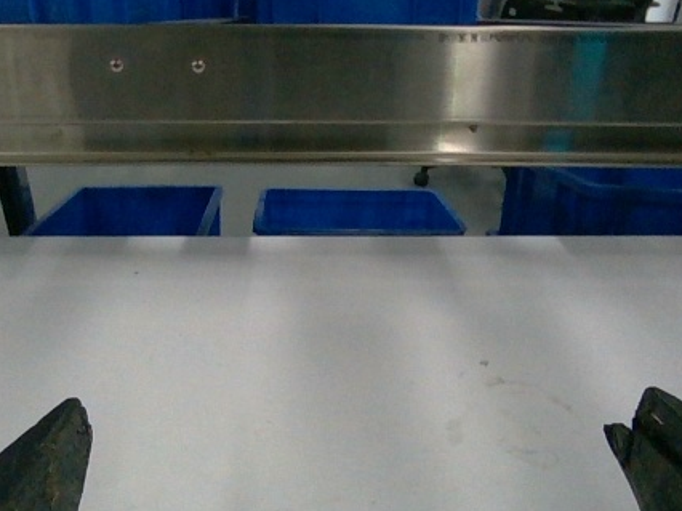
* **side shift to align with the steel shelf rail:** Left 10 cm.
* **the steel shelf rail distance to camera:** 45 cm.
